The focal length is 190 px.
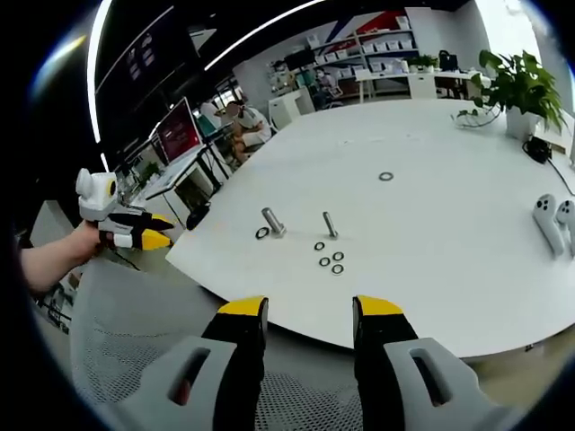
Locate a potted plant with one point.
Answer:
(517, 90)

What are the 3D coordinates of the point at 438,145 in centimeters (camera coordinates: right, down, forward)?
(40.9, -20.6, 42.6)

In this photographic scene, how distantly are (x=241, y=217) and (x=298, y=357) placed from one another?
0.396 meters

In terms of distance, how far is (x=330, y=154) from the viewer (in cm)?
59.8

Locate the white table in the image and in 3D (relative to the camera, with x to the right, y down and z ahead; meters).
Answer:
[449, 215], at (0.271, 0.001, 0.269)

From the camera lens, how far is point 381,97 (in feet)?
12.879

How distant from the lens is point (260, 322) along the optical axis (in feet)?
0.264

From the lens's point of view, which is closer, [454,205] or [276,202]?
[454,205]

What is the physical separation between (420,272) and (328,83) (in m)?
5.234

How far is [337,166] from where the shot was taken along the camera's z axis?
52.5 centimetres

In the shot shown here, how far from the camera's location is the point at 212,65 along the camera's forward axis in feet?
12.845

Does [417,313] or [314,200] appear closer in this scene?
[417,313]

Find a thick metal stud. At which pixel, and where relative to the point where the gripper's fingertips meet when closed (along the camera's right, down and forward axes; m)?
[273, 222], offset (-0.067, -0.041, 0.255)

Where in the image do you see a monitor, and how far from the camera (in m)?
[180, 130], 0.685 m

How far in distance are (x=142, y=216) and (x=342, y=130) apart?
754 mm

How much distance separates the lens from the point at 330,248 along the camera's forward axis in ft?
1.084

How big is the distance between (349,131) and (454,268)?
64.7 centimetres

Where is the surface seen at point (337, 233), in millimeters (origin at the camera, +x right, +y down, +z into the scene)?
(66, 33, 342)

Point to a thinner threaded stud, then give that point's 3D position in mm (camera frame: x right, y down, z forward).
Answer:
(330, 224), at (50, 17, 323)

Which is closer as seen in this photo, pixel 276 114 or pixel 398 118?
pixel 398 118

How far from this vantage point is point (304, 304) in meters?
0.267

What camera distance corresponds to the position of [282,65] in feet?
13.881
